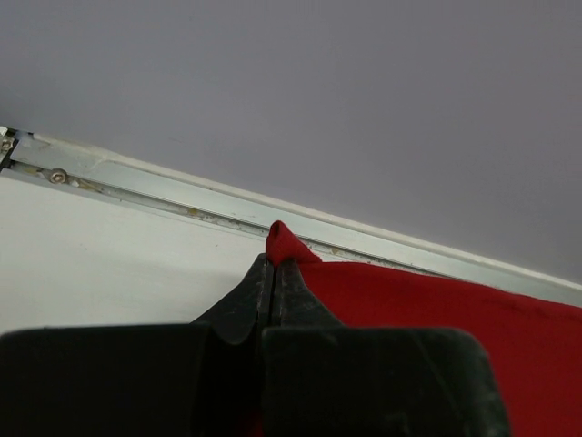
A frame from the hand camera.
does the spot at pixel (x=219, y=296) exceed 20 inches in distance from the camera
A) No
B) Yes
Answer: A
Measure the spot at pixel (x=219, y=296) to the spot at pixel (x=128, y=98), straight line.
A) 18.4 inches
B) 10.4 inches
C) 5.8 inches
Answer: C
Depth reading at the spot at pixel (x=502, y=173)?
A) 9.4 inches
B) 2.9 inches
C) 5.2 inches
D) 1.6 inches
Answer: A
